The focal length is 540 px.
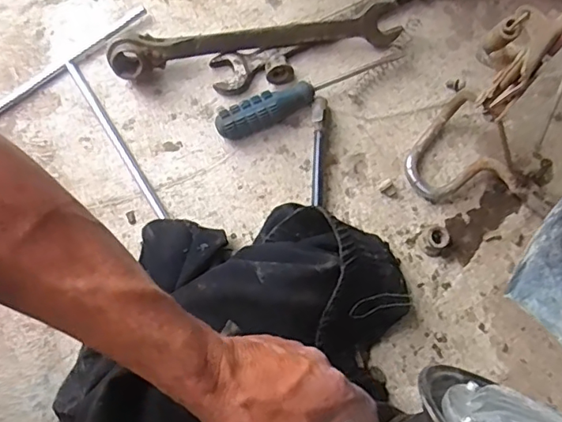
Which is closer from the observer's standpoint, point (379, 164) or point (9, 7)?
point (379, 164)

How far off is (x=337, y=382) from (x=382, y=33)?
1.158ft

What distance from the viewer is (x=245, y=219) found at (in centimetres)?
49.3

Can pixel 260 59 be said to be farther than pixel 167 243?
Yes

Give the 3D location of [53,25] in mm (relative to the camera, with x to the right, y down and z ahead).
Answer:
(-237, -193, 558)

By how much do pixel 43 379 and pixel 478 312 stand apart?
38.7 centimetres

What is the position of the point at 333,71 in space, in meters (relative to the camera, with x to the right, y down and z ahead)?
(0.053, -0.142, 0.546)

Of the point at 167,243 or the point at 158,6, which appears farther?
the point at 158,6

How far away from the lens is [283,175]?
1.653 feet

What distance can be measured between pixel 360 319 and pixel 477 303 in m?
0.12

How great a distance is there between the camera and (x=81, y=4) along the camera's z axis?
1.839ft

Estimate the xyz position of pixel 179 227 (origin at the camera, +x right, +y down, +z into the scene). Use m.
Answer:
(-0.086, 0.014, 0.452)

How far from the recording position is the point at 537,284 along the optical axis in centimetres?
17.8

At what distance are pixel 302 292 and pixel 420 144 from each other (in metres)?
0.20

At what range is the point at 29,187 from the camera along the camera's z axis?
25.8cm

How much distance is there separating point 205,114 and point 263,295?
8.22 inches

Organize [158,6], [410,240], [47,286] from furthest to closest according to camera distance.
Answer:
1. [158,6]
2. [410,240]
3. [47,286]

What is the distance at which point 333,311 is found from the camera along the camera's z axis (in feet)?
1.35

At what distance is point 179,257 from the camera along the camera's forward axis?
1.439 feet

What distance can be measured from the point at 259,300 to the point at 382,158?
0.655ft

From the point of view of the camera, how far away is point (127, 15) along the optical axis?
55.0 cm

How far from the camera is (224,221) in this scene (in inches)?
19.39

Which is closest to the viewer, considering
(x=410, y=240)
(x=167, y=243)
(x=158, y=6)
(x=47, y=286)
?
(x=47, y=286)
